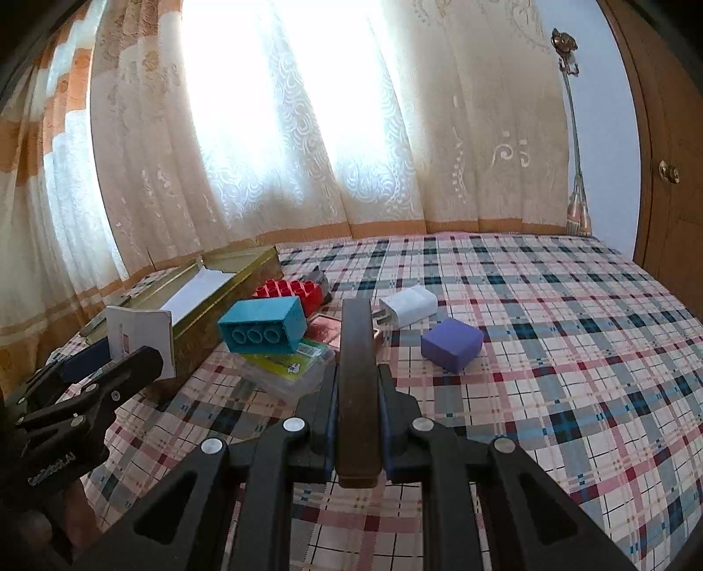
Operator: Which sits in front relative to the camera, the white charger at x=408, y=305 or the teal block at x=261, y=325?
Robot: teal block
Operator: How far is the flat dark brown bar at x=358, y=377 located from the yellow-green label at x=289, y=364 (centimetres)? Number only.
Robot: 10.1
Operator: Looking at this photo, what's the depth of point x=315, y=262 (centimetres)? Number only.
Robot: 44.4
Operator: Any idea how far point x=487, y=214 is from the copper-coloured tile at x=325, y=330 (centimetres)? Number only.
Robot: 39.0
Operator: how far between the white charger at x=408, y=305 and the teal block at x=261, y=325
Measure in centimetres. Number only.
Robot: 13.3
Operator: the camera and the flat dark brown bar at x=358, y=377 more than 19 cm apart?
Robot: no
